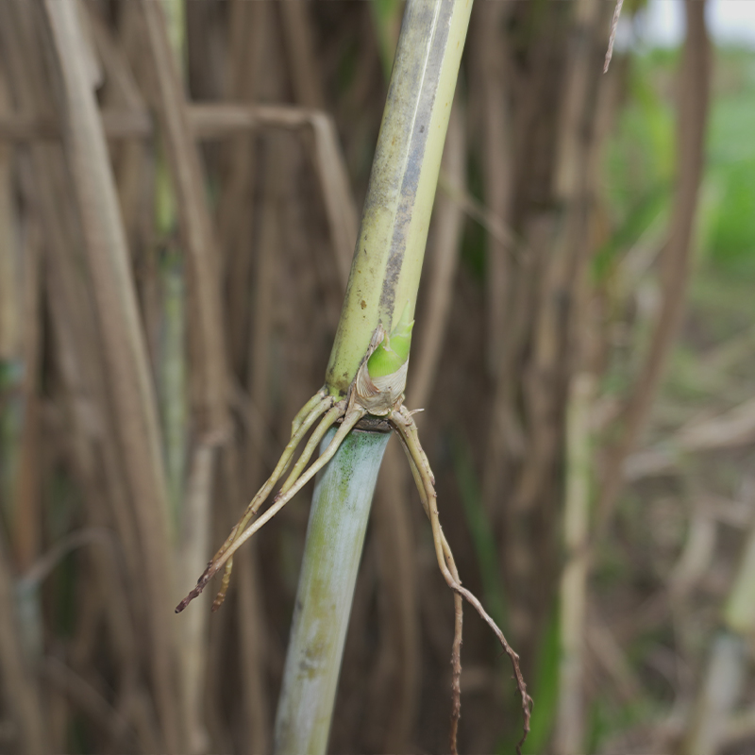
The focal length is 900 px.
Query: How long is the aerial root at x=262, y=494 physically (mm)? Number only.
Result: 88
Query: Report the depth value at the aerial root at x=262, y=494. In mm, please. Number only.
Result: 302
